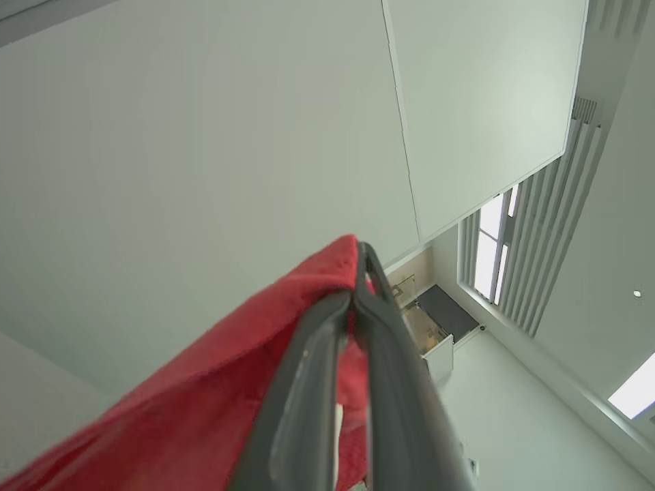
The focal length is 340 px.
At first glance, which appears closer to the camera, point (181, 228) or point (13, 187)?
point (13, 187)

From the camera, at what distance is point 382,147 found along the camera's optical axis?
0.886 meters

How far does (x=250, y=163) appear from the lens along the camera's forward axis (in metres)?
0.746

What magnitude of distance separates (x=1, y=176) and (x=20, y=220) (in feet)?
0.282

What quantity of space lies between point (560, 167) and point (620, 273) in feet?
2.689

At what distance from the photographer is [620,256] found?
2.077m

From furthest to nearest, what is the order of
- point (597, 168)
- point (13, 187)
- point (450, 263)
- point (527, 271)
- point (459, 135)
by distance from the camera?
point (450, 263) → point (527, 271) → point (597, 168) → point (459, 135) → point (13, 187)

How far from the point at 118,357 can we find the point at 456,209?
1.110m

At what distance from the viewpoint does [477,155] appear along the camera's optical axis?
42.42 inches

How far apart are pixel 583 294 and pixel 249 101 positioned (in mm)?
2872

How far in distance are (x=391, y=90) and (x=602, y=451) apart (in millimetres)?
3686

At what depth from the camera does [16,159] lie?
559 mm

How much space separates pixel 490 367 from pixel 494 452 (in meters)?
0.817

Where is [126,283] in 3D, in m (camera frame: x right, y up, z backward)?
(-0.451, -0.085, -0.763)

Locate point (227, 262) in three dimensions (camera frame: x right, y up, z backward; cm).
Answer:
(-25.1, -4.2, -85.5)

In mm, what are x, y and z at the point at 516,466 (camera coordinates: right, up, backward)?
(1624, -1905, -2797)

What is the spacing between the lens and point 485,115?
100.0 centimetres

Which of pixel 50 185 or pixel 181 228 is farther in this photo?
pixel 181 228

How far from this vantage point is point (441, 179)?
106.0 centimetres

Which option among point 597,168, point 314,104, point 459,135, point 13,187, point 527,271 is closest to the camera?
point 13,187

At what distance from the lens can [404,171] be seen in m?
0.966

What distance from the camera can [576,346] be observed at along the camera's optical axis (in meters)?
2.800

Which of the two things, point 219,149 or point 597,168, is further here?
point 597,168
